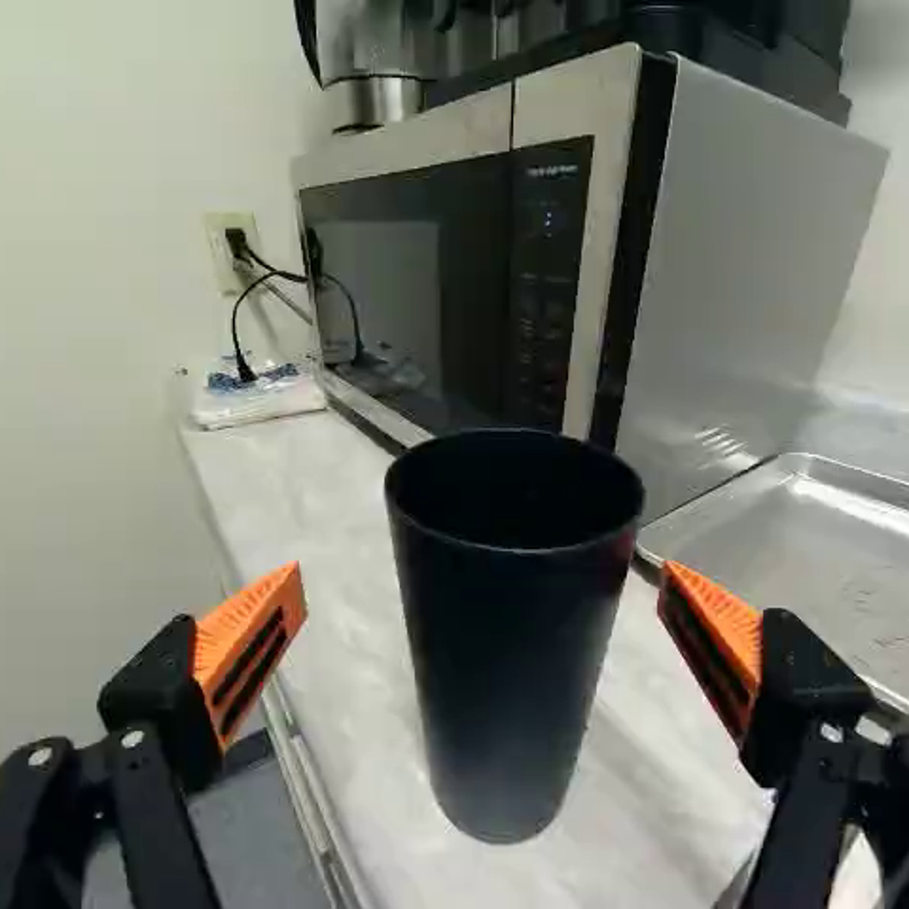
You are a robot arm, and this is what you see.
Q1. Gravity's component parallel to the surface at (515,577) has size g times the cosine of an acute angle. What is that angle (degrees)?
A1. 3

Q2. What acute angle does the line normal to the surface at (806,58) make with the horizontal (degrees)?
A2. 8

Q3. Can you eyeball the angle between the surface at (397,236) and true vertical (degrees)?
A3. 0

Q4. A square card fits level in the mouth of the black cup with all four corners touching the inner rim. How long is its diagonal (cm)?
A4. 8.5

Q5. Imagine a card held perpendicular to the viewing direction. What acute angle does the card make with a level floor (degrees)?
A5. 64

